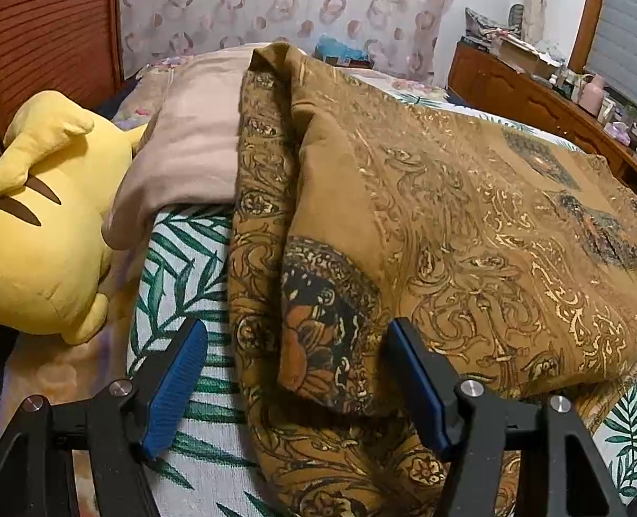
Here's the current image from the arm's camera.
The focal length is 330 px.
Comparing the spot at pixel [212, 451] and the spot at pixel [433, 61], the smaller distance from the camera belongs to the spot at pixel [212, 451].
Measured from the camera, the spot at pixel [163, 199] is 16.5 cm away.
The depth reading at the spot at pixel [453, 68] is 197.2 cm.
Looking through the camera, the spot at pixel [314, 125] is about 16.7 cm away.
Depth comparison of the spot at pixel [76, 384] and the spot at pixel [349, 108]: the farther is the spot at pixel [76, 384].
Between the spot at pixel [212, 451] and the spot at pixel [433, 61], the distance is 250.3 cm.
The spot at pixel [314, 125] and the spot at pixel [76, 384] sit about 39.0 cm from each other.
